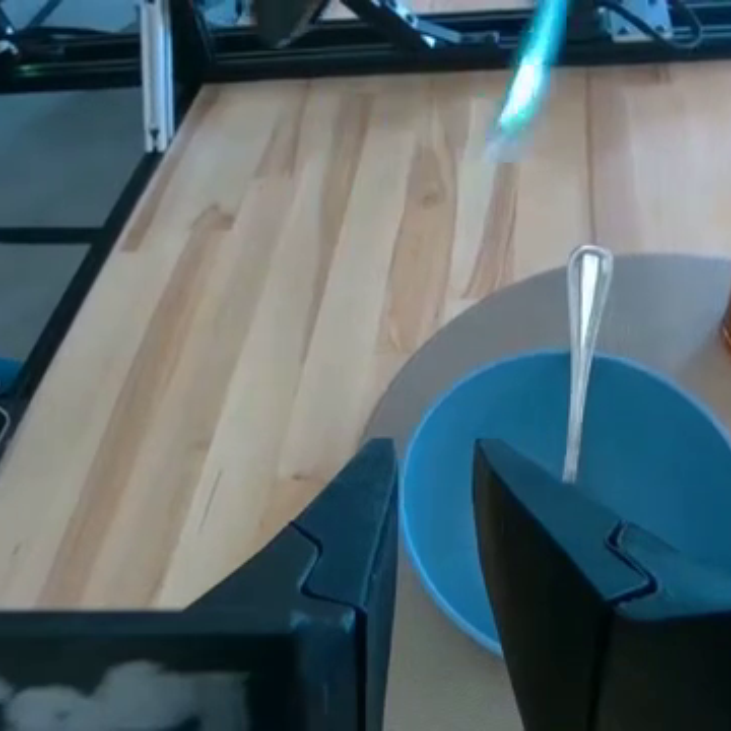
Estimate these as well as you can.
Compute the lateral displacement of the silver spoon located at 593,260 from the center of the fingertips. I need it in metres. 0.092 metres to the right
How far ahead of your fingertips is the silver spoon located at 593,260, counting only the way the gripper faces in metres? approx. 0.225 metres
